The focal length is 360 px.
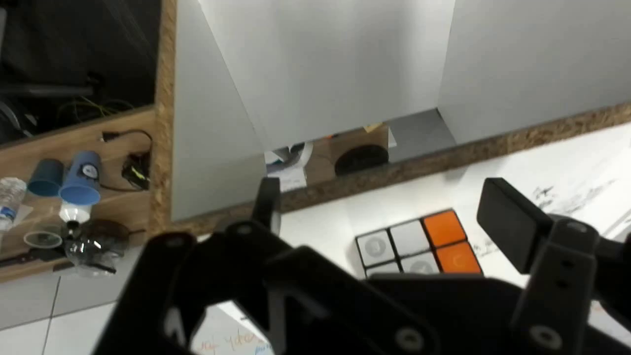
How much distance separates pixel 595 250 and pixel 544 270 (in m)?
0.039

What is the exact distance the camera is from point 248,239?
0.109 meters

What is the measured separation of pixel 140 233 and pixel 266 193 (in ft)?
4.017

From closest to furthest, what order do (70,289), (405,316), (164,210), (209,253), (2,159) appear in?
(405,316) → (209,253) → (164,210) → (2,159) → (70,289)

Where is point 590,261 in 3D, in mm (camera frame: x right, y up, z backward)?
(68, -20, -91)

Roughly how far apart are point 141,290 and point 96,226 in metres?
1.205

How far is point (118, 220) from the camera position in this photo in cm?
113.0

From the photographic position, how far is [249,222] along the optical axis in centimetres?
11.7

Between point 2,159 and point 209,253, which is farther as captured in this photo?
point 2,159

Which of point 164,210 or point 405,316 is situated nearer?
point 405,316

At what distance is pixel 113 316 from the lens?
0.080 metres

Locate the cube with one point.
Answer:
(409,241)

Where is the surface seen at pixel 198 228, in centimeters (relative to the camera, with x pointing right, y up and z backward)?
(-6.1, -2.5, -18.4)

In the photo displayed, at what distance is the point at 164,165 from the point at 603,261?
204 mm

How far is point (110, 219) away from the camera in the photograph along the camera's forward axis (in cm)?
112.0

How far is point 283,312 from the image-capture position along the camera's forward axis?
3.63 inches

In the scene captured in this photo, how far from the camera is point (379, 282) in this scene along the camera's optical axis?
93 mm

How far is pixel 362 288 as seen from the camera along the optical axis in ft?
0.259
